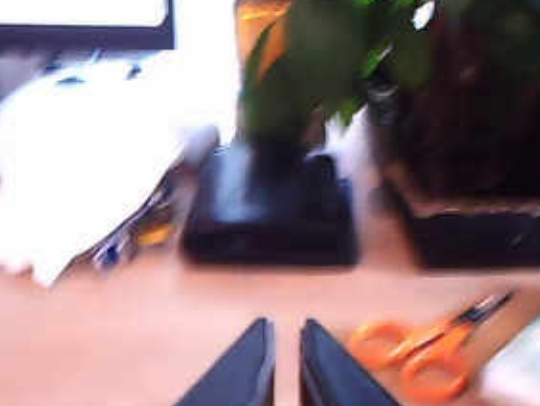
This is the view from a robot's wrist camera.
Input: Find the distance between the spot at pixel (x=27, y=148) and the camera. (in m) Answer in a sentence.
Output: The camera is 0.496 m from the spot at pixel (x=27, y=148).
Input: Distance of the spot at pixel (x=364, y=96) from camera < 0.24 m?
Output: no
Input: Depth-wise, the spot at pixel (x=129, y=77) or the spot at pixel (x=405, y=79): which comes first? Answer in a sentence.
Output: It's the spot at pixel (x=405, y=79).
Input: What's the depth to the spot at pixel (x=481, y=249), in m? Tell me briefly.
Output: Close to 0.448 m.
Input: For this image, determine the depth of the spot at pixel (x=472, y=41). (in m) Tell me briefly.
Output: About 0.461 m.
Input: Taking depth into account, what's the distance between the spot at pixel (x=364, y=96) and the spot at pixel (x=472, y=41), in m? Tell me briefly.
Output: Around 0.083 m, point to point.
Input: Tell me the distance between the spot at pixel (x=27, y=148) and the spot at pixel (x=129, y=77). (in m) Tell me briefly.
Output: Just about 0.102 m.
